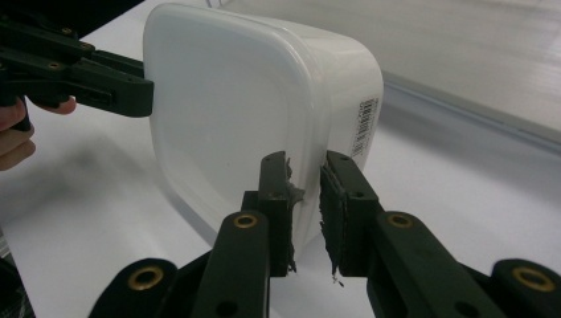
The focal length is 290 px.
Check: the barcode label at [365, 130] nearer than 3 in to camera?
no
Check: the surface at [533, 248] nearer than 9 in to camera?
yes
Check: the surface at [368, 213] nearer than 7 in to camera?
yes
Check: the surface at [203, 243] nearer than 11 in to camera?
yes
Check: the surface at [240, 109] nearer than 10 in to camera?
yes
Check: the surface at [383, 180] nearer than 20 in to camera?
yes
